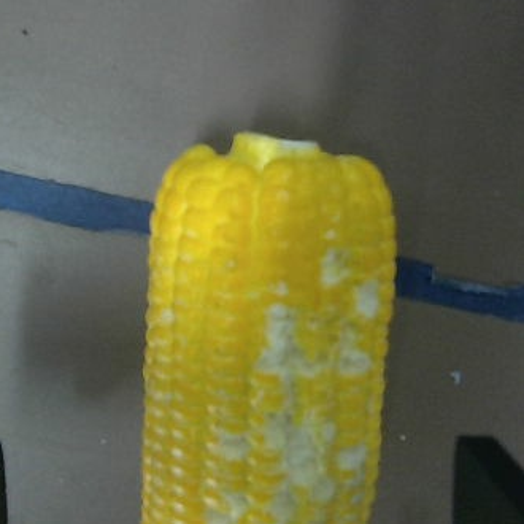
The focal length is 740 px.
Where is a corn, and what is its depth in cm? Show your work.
Location: (273, 234)
Endpoints: (146, 350), (383, 360)
Apparent span = sqrt((383 - 146)**2 + (360 - 350)**2) = 237 px
Actual span ~ 4.9 cm
Distance from the camera = focal length * actual span / apparent span = 740 * 4.9 / 237 = 15.3 cm
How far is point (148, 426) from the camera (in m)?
0.16
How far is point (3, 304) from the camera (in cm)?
18.6
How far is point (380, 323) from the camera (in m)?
0.15
